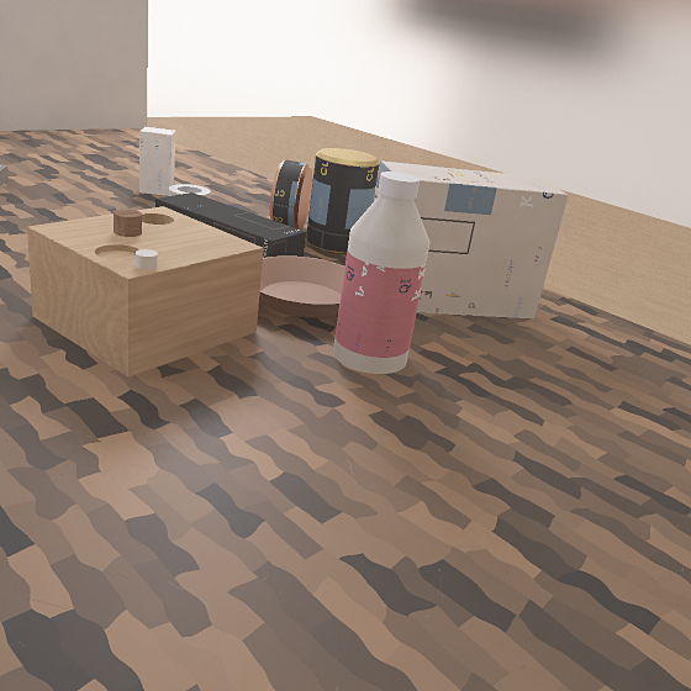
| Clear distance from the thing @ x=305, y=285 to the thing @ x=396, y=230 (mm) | 27mm |
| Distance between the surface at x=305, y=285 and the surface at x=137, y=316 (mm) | 244mm |
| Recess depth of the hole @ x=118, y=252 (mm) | 5mm |
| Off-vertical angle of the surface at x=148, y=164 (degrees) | 0 deg |
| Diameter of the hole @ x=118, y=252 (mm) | 34mm |
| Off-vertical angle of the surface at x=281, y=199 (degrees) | 8 deg |
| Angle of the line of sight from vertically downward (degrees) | 64 deg |
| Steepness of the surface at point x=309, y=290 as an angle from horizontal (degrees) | 0 deg |
